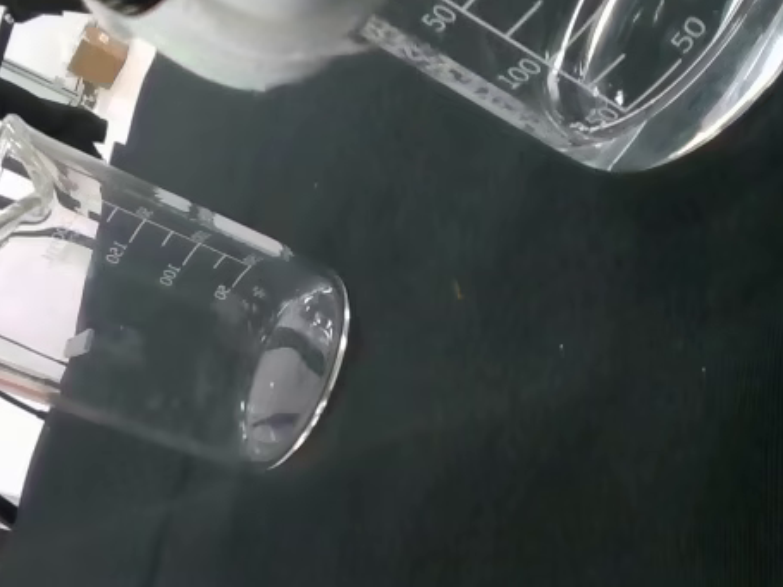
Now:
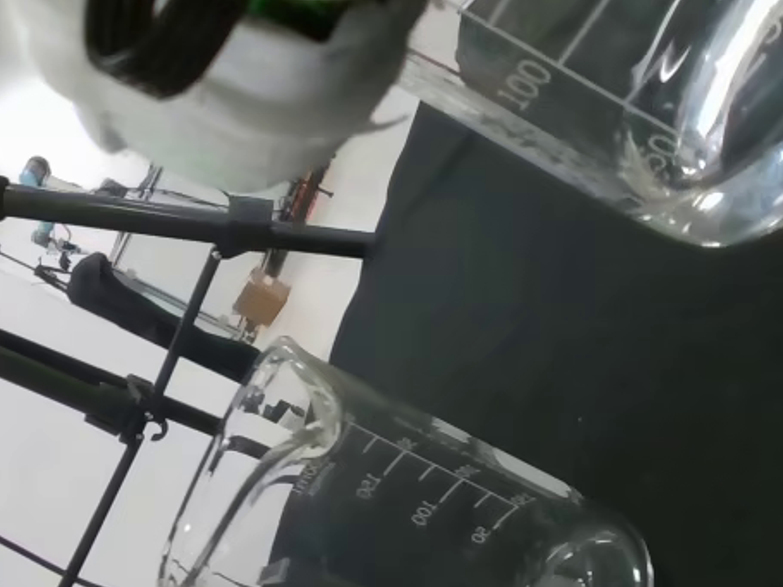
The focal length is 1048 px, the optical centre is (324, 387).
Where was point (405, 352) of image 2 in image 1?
[191, 120]
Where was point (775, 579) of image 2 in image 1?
[426, 312]
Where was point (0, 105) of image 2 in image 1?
out of view
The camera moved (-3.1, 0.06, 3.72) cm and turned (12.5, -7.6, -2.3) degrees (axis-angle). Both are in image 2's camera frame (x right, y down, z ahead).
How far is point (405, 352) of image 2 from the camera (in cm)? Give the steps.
Same point in image 1: (191, 120)
Lens distortion: small
With the camera's turn undone = (191, 120) rotated by (-12.5, 7.6, 2.3) degrees = (339, 353)
Parallax in x = 339 − 405 = -66 px
Pixels from centre = 339 − 324 = 15 px
Depth = (focal length × move right − pixels from centre × move ahead) ÷ parallax = (1048 × (-3.1) − 15 × 3.72) ÷ (-66) = (-3248.8 − 55.8) ÷ (-66) = -3304.6 ÷ (-66) = 50.1 cm
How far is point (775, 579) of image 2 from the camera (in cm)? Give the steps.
Same point in image 1: (426, 312)
Lens distortion: small
With the camera's turn undone = (426, 312) rotated by (-12.5, 7.6, 2.3) degrees = (569, 550)
Parallax in x = 569 − 775 = -206 px
Pixels from centre = 569 − 324 = 245 px
Depth = (focal length × move right − pixels from centre × move ahead) ÷ parallax = (1048 × (-3.1) − 245 × 3.72) ÷ (-206) = (-3248.8 − 911.4) ÷ (-206) = -4160.2 ÷ (-206) = 20.2 cm
